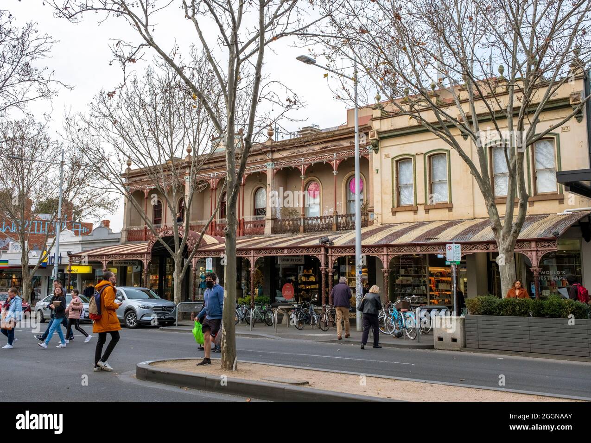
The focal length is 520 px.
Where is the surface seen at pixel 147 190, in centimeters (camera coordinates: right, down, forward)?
(-870, -181, 3043)

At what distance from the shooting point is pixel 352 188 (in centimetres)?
2391

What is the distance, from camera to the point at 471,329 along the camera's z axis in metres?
13.3

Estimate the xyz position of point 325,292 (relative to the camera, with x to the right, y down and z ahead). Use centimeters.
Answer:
(115, 275, 2013)

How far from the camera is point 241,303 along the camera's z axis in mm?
22883

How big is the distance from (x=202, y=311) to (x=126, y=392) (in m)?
3.29

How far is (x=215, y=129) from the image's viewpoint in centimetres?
2057

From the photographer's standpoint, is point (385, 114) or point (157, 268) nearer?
point (385, 114)

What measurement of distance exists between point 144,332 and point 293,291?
28.3 ft

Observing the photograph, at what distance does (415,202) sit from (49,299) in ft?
52.2

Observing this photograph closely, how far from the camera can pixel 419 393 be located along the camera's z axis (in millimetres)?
6732

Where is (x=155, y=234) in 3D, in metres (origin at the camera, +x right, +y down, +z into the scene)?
(-6.05, 0.55, 22.42)

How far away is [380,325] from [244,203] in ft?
39.1

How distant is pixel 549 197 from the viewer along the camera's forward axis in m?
17.6

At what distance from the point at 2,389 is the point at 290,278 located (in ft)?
59.2

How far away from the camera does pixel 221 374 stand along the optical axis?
26.2 feet

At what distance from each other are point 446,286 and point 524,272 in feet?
9.72

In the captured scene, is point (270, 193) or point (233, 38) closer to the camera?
point (233, 38)

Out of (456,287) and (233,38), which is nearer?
(233,38)

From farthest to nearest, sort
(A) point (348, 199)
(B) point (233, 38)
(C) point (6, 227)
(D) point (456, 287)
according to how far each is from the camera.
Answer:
1. (C) point (6, 227)
2. (A) point (348, 199)
3. (D) point (456, 287)
4. (B) point (233, 38)

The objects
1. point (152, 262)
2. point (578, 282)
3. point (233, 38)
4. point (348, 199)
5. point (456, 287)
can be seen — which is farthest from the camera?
point (152, 262)

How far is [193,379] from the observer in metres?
7.66

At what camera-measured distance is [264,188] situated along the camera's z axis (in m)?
26.9
